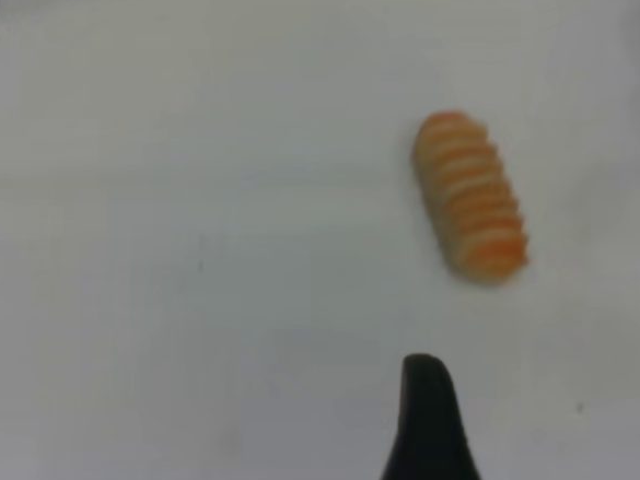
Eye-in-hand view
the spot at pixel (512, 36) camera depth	24.4 inches.
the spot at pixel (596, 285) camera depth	20.1 inches.
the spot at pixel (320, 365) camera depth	18.8 inches.
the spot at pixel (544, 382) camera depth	18.7 inches.
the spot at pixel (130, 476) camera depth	17.3 inches.
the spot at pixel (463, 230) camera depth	19.2 inches.
